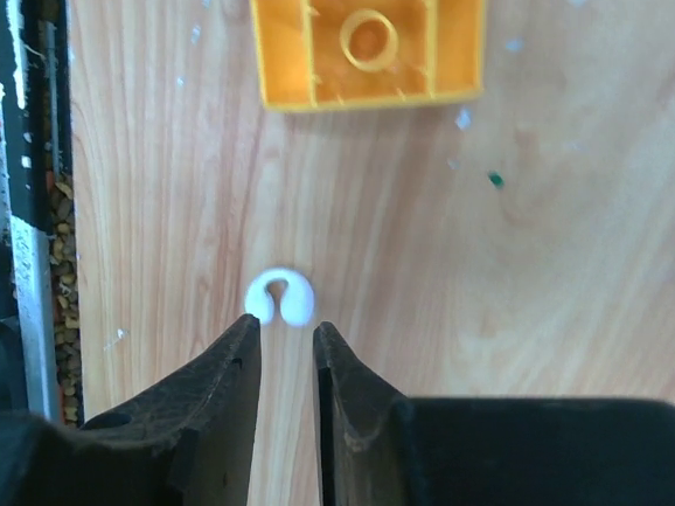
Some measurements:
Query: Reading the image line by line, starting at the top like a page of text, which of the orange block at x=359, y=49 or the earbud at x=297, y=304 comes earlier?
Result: the orange block
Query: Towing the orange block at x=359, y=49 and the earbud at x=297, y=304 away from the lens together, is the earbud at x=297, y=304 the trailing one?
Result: no
